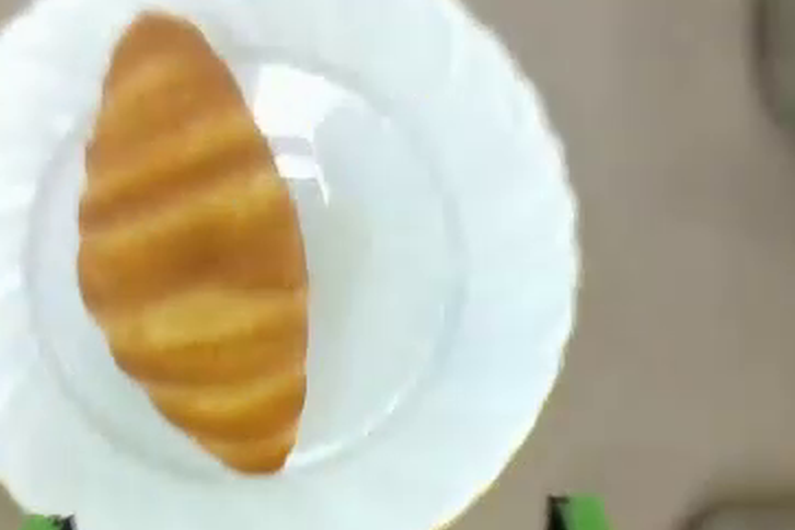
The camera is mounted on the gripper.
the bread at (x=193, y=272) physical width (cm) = 7
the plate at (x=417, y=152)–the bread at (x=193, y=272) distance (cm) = 9
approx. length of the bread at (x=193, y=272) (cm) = 12
